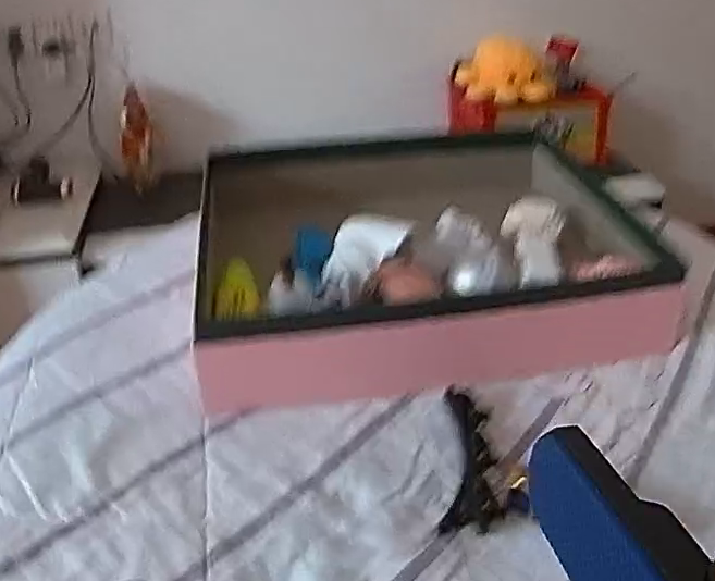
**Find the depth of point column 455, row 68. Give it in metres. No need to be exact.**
It's 1.42 metres away.

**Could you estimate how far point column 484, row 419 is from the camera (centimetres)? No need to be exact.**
Its depth is about 33 centimetres.

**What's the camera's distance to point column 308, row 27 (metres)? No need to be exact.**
The camera is 1.34 metres from point column 308, row 27.

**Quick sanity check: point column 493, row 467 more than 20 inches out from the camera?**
no

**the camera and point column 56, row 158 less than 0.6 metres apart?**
no

